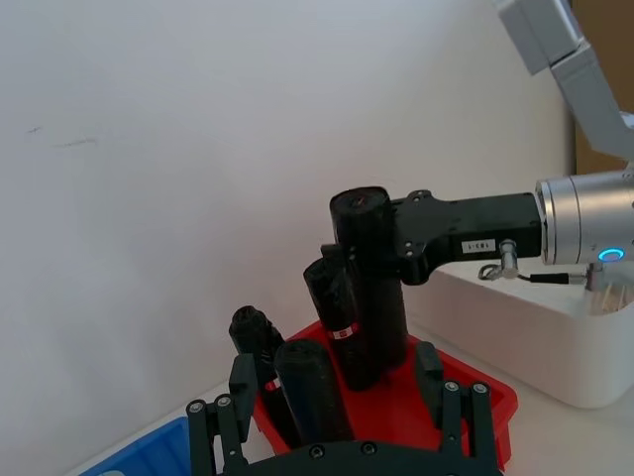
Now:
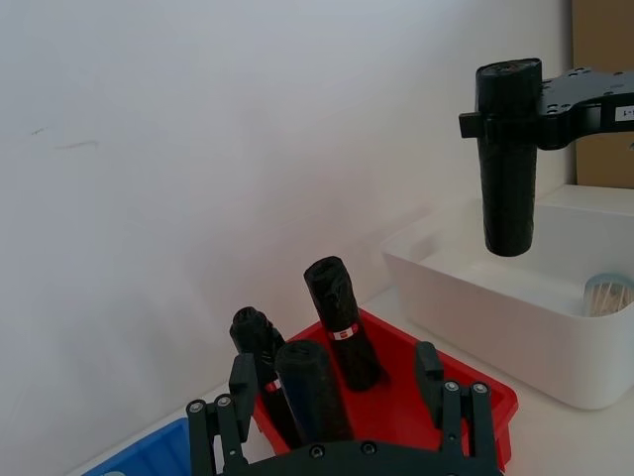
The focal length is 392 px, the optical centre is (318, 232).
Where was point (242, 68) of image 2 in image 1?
[241, 67]
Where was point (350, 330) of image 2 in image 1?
[349, 329]
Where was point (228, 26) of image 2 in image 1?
[227, 24]
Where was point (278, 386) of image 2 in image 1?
[278, 385]
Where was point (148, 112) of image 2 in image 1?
[147, 110]
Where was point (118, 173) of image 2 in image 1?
[117, 171]
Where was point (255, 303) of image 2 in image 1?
[254, 302]
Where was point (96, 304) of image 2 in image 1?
[95, 303]
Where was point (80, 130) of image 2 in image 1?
[79, 128]
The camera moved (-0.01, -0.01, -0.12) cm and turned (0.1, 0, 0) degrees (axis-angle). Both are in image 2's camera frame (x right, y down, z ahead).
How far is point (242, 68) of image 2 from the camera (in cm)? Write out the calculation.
In image 1: (241, 67)
Lens distortion: small
Corrected for the turn = (241, 67) rotated by (-0.1, 0, 0) degrees = (241, 68)
Disparity in x = 241 - 242 = -1 px, too small to triangulate
Depth ≈ 48.1 cm
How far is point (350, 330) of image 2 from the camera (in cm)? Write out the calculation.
In image 1: (349, 329)
Lens distortion: small
Corrected for the turn = (349, 329) rotated by (-0.1, 0, 0) degrees = (349, 330)
Disparity in x = 349 - 350 = -1 px, too small to triangulate
Depth ≈ 41.5 cm
